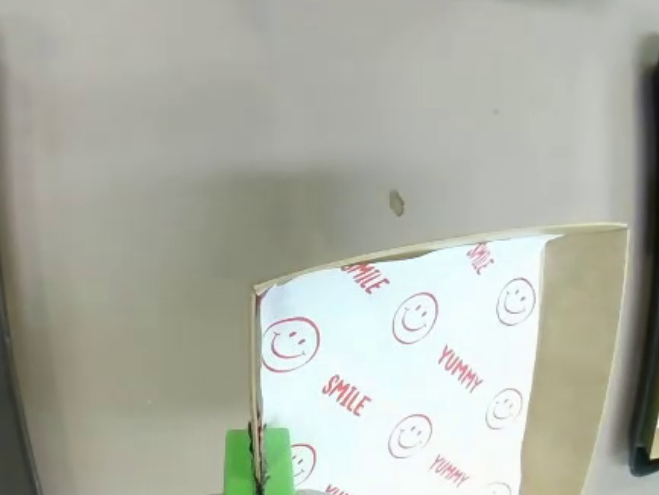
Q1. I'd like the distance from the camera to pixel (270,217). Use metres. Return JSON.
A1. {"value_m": 0.354}

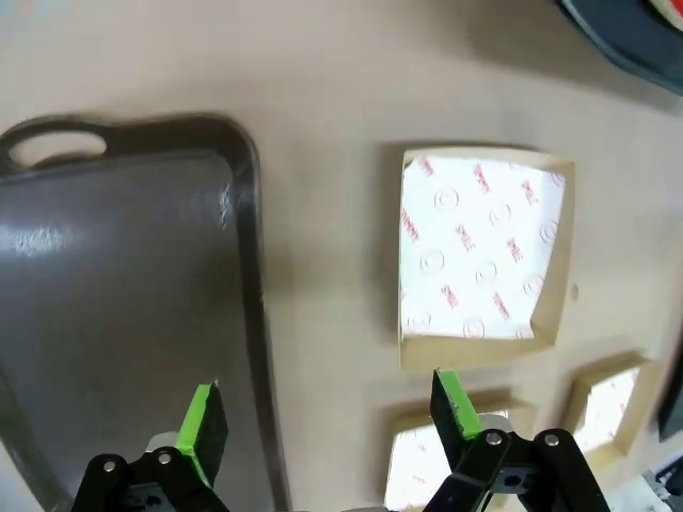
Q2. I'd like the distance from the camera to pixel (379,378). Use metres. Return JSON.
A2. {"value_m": 0.290}

